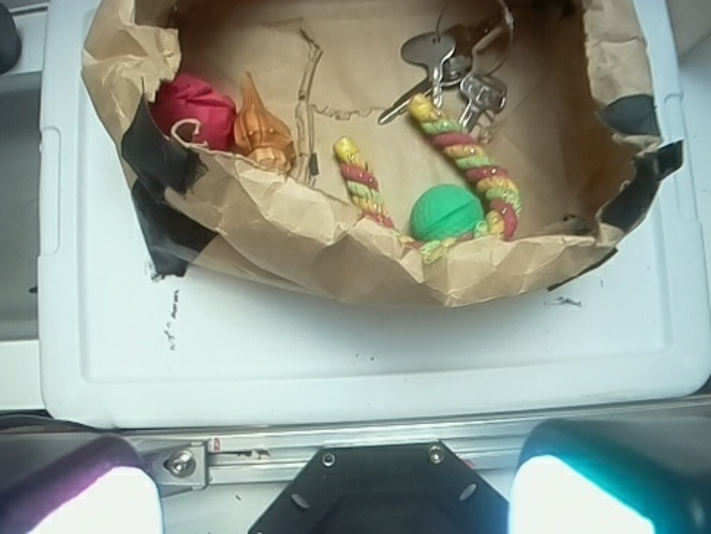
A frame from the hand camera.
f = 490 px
is point (x=698, y=270) closer than 20 cm to the camera
nope
Estimate the camera's range to point (x=455, y=289). Tell me briefly.
It's 19.2 cm away.
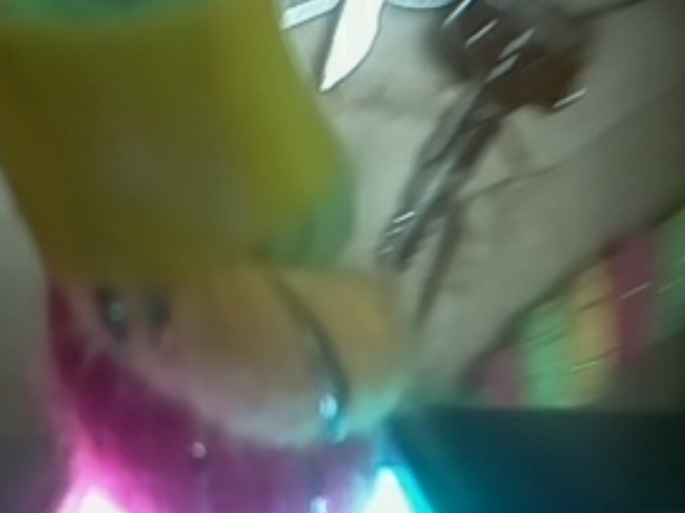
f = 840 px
is point (x=678, y=99) closer than 10 cm to the camera
nope
Estimate the camera's range to point (x=494, y=314). Tell me briefly.
It's 15.6 cm away.
